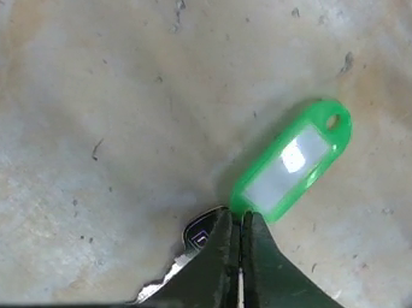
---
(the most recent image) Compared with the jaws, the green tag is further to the right in the image.
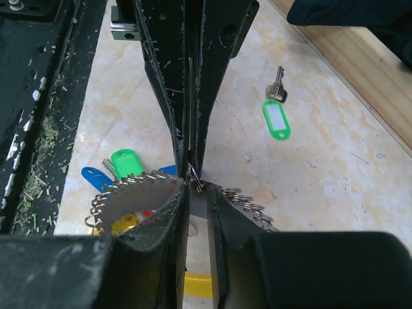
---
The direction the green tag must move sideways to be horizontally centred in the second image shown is left.
